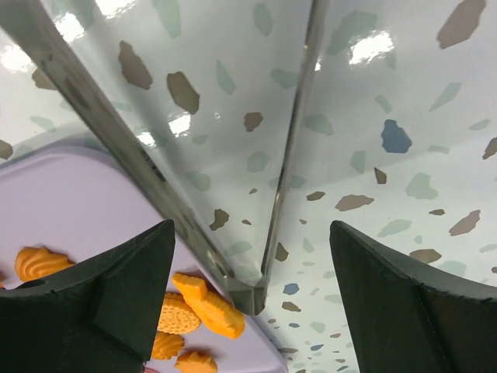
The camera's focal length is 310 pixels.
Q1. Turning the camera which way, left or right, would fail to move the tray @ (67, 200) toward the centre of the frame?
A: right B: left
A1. A: right

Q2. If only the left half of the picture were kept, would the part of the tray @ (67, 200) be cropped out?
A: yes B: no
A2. B: no

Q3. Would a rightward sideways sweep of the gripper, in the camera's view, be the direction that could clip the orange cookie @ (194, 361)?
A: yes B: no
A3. B: no

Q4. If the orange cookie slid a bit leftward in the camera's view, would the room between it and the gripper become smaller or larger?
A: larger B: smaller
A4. A: larger

